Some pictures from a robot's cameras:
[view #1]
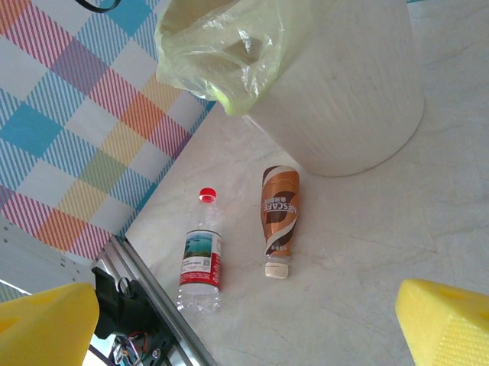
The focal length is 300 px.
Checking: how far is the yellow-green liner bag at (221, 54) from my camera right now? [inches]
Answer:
The depth is 10.6 inches.
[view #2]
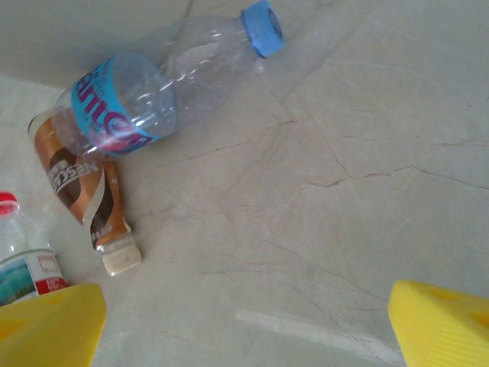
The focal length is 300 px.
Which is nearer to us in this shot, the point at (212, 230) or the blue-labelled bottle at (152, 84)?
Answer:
The blue-labelled bottle at (152, 84) is in front.
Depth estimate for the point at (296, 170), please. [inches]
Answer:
It's 8.4 inches away.
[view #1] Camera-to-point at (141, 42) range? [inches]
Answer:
28.3 inches from the camera.
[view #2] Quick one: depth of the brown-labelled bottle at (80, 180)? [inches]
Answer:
Roughly 10.5 inches from the viewpoint.
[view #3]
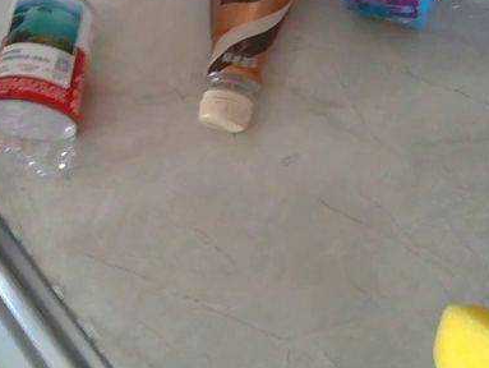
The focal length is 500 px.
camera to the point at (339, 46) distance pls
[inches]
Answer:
About 13.3 inches from the camera.
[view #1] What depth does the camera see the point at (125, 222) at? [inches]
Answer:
Close to 32.4 inches.
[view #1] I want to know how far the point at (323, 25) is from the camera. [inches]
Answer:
Estimated at 10.2 inches.
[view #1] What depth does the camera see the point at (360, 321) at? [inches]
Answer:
13.6 inches, roughly.
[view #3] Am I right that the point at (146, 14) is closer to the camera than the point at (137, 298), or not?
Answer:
No
